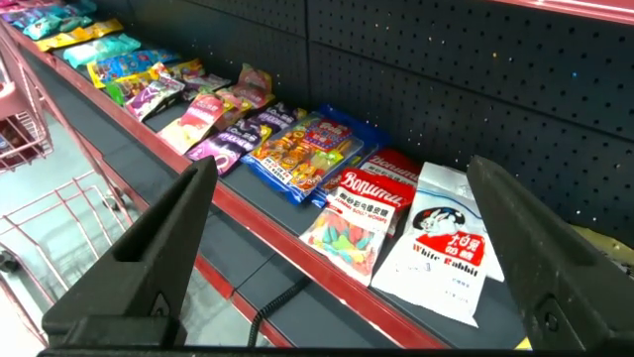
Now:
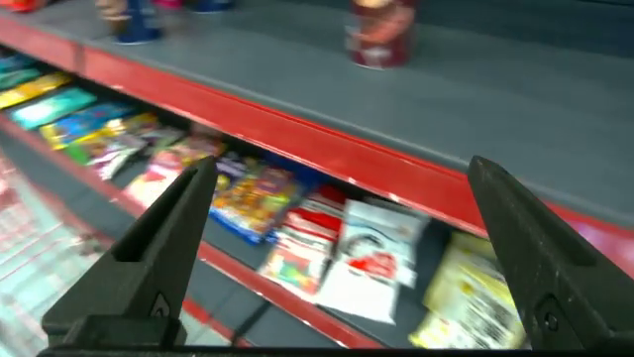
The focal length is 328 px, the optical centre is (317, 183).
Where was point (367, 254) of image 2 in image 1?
[445, 231]
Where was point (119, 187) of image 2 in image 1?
[154, 130]
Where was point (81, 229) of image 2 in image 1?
[116, 183]
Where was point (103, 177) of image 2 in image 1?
[139, 118]
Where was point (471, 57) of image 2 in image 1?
out of view
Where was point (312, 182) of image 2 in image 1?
[372, 142]
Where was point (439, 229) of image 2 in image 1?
hidden
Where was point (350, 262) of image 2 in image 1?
[421, 238]
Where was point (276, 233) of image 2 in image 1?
[326, 194]
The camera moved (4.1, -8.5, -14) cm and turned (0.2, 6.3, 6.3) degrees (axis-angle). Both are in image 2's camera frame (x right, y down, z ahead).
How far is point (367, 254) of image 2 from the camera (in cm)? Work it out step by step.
Match in image 1: (445, 231)
Lens distortion: small
With the camera's turn undone = (445, 231) rotated by (-0.2, -6.3, -6.3) degrees = (409, 219)
Shift in x = 409 − 367 = 42 px
Pixels from centre = 409 − 317 = 92 px
Depth = (focal length × move right − pixels from centre × move ahead) / shift = (328 × 4.1 − 92 × (-14)) / 42 = (1344.8 − (-1288)) / 42 = 2632.8 / 42 = 62.7 cm
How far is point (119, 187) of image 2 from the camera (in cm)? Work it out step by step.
Match in image 1: (154, 130)
Lens distortion: small
With the camera's turn undone = (154, 130) rotated by (-0.2, -6.3, -6.3) degrees = (101, 149)
Shift in y = 149 − 187 = -38 px
Pixels from centre = 149 − 183 = -34 px
Depth = (focal length × move down − pixels from centre × move ahead) / shift = (328 × (-8.5) − (-34) × (-14)) / (-38) = (-2788 − 476) / (-38) = -3264 / (-38) = 85.9 cm
